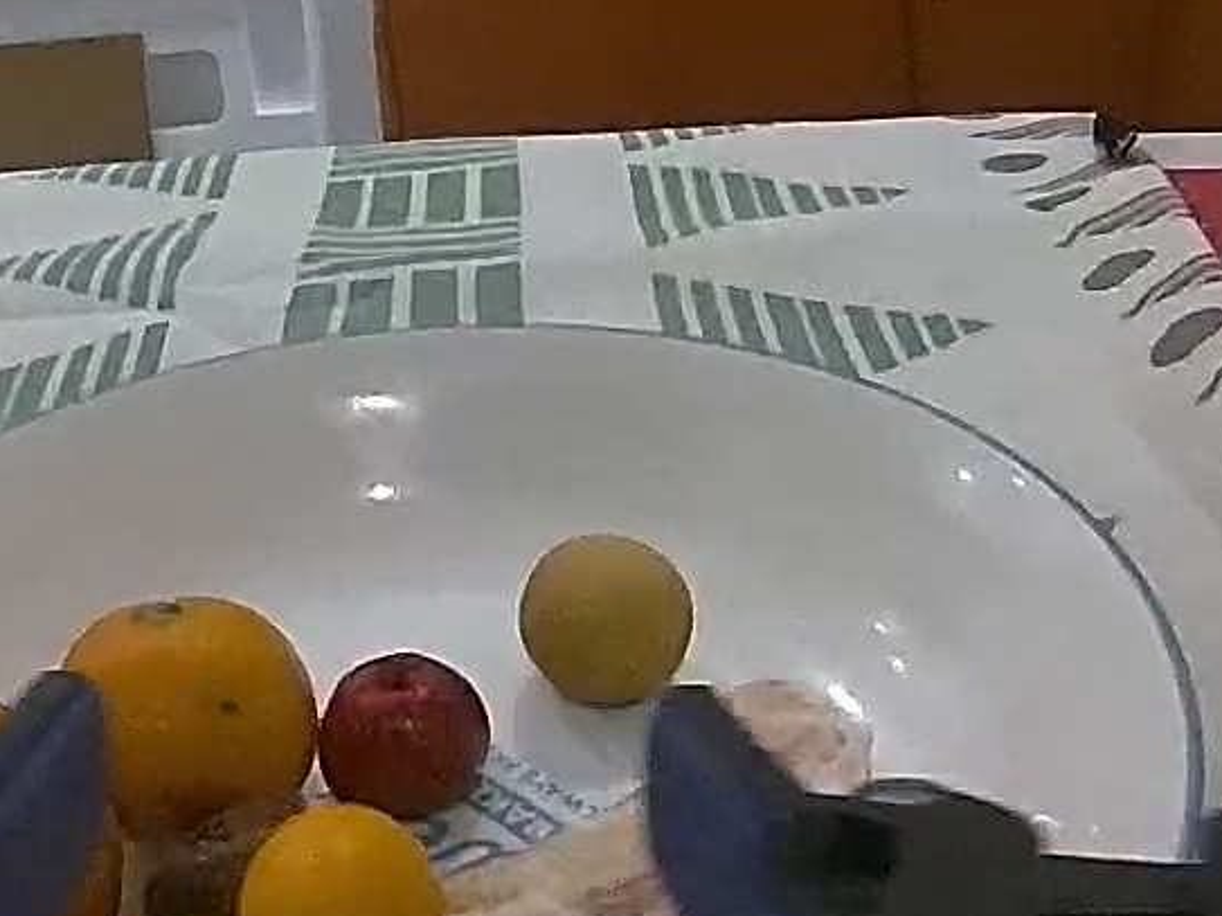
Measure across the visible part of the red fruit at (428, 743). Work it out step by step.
Physical size ≈ 2.4 cm
Edges: (324, 706), (485, 764)
Apparent size = √((485 − 324)² + (764 − 706)²) = 171 px
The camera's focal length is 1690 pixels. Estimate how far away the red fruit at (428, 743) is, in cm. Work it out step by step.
Depth = focal length × physical size ÷ apparent size = 1690 × 2.4 ÷ 171 = 23.7 cm
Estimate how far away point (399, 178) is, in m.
0.485
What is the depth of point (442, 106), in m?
0.660
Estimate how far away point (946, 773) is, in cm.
20.9
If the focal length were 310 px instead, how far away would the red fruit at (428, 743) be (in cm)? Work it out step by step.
Depth = focal length × physical size ÷ apparent size = 310 × 2.4 ÷ 171 = 4.4 cm
